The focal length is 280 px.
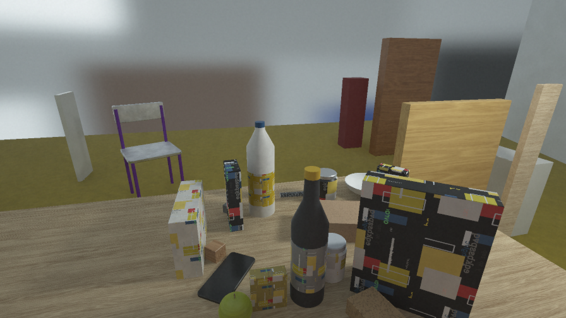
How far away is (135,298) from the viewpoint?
0.602m

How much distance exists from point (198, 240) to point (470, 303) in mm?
556

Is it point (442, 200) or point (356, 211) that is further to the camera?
point (356, 211)

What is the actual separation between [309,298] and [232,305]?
6.25 inches

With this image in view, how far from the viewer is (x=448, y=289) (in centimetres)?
51.8

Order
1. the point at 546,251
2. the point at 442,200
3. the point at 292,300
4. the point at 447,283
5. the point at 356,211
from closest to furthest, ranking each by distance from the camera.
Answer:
the point at 442,200, the point at 447,283, the point at 292,300, the point at 356,211, the point at 546,251

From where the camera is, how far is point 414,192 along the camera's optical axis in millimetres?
492

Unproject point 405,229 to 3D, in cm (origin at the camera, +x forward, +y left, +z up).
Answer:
(52.1, -23.1, -13.4)

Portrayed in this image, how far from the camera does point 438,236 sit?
497 mm

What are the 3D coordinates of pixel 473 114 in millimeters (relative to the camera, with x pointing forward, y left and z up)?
(1706, -1179, 276)

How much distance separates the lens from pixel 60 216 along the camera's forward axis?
90.9 cm

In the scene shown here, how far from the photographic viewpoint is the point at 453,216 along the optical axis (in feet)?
1.558

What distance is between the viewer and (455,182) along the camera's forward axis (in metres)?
1.864

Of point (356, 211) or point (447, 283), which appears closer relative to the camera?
point (447, 283)

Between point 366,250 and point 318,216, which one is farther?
point 366,250

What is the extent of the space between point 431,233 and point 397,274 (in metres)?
0.120

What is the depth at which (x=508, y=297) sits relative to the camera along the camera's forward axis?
60.9 centimetres

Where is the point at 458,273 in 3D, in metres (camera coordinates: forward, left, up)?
(0.501, -0.319, -0.209)

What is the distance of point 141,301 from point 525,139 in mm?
2068

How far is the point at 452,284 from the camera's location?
0.512 m

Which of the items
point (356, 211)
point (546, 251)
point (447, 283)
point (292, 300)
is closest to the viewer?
point (447, 283)

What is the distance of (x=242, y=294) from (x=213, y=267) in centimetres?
17.5

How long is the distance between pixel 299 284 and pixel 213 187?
7.823ft
